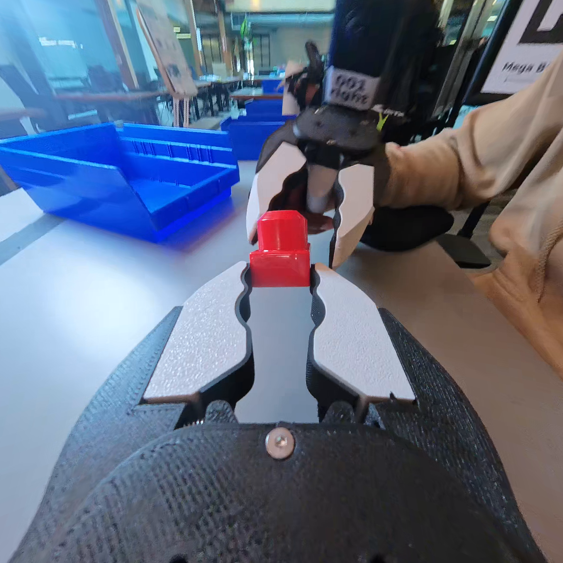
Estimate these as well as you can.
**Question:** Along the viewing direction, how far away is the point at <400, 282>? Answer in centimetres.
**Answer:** 26 cm or so.

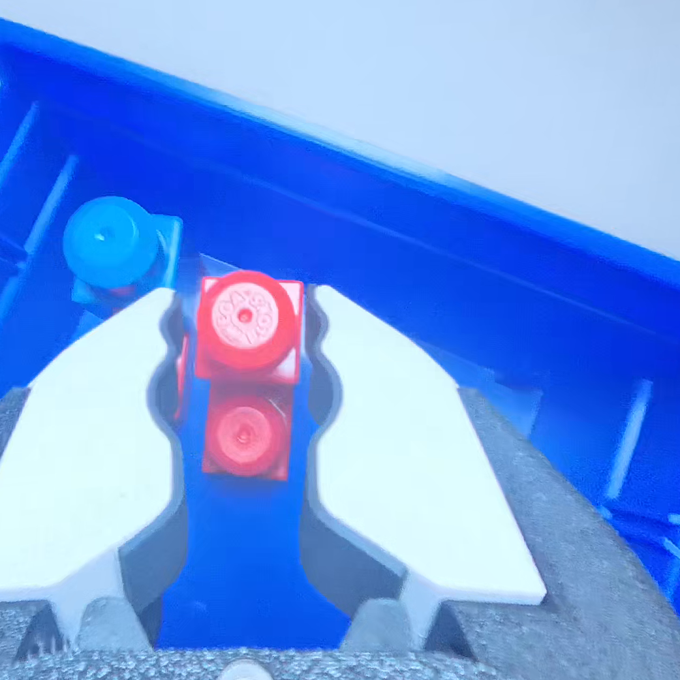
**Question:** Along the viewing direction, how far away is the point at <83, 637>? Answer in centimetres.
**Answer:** 5 cm or so.

